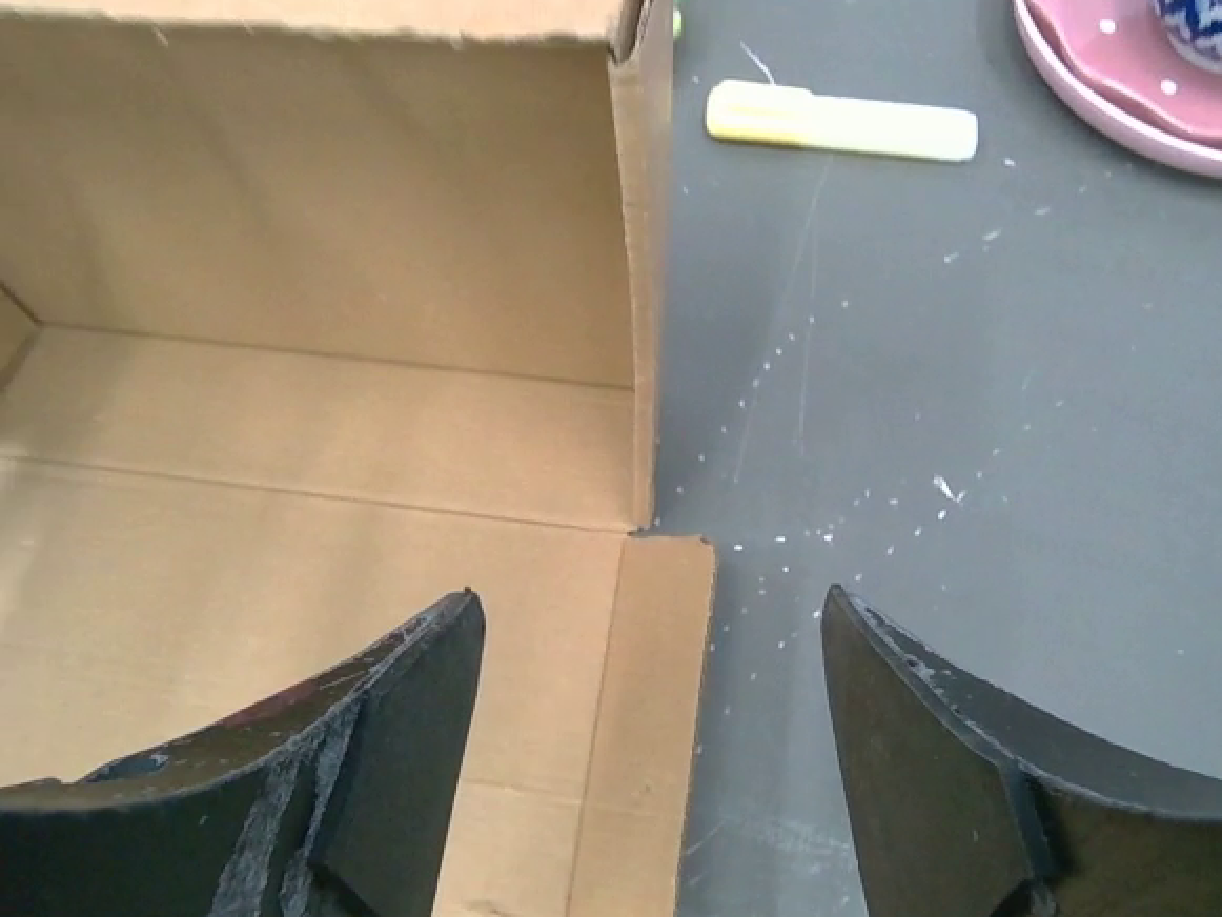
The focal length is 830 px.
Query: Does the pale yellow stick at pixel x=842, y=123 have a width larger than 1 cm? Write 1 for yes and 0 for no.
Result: 1
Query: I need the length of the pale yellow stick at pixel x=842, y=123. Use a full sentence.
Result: The length of the pale yellow stick at pixel x=842, y=123 is about 11.9 cm.
